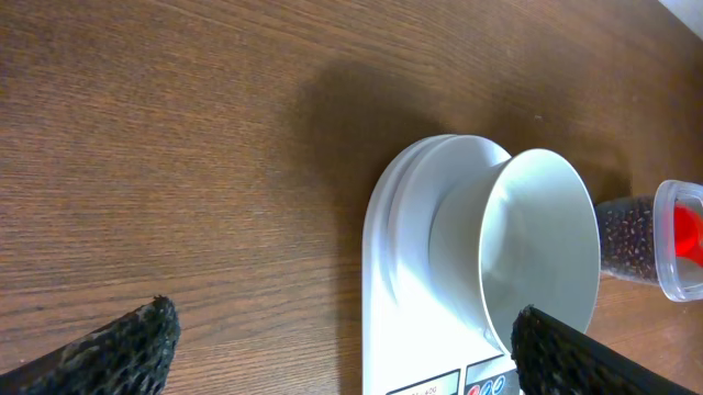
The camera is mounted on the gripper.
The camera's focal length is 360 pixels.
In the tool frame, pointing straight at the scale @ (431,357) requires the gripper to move down.
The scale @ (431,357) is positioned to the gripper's right.
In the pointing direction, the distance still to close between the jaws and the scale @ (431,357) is 4 in.
